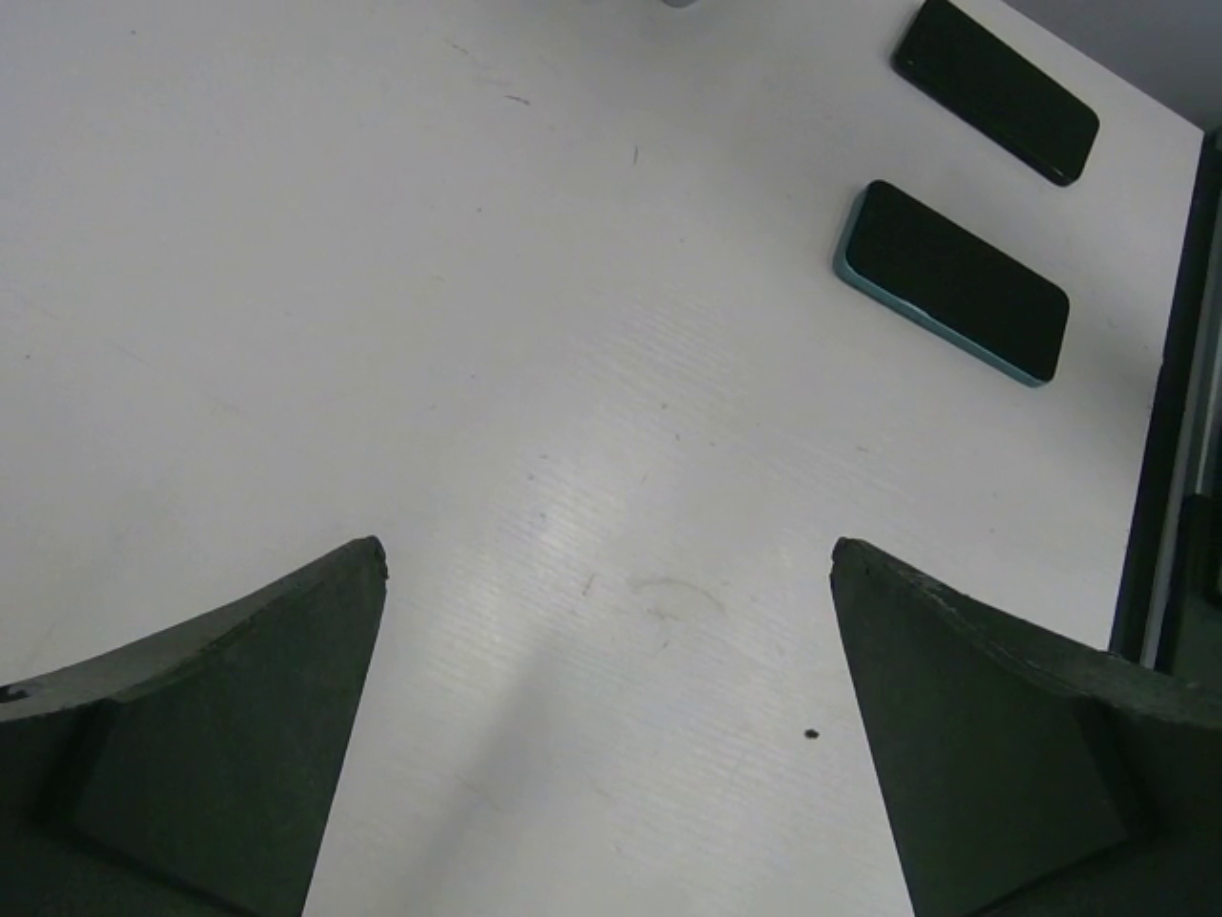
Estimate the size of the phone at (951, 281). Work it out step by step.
True size: about 14.7 cm
Endpoints: (848, 221), (1061, 345)
Apparent size = sqrt((1061 - 848)^2 + (345 - 221)^2) = 246 px
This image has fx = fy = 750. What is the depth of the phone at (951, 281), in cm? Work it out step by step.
Distance from the camera = focal length * true size / apparent size = 750 * 14.7 / 246 = 44.8 cm
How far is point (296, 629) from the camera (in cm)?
11.1
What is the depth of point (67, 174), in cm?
32.4
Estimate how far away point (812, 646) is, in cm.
35.3
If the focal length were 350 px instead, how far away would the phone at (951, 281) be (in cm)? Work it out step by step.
Distance from the camera = focal length * true size / apparent size = 350 * 14.7 / 246 = 20.9 cm
